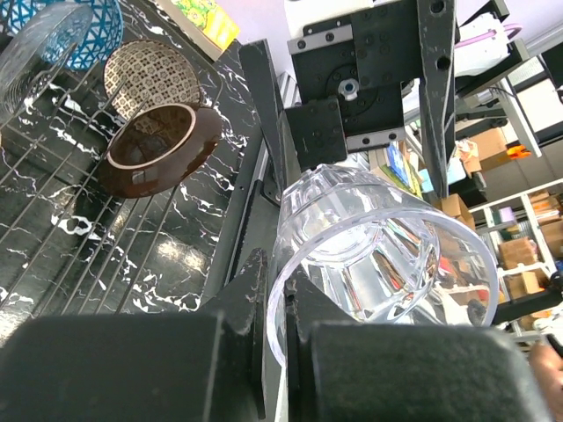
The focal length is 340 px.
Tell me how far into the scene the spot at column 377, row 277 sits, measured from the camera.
about 16.3 centimeters
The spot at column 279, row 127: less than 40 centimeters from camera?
yes
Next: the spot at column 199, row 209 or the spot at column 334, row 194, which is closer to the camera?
the spot at column 334, row 194
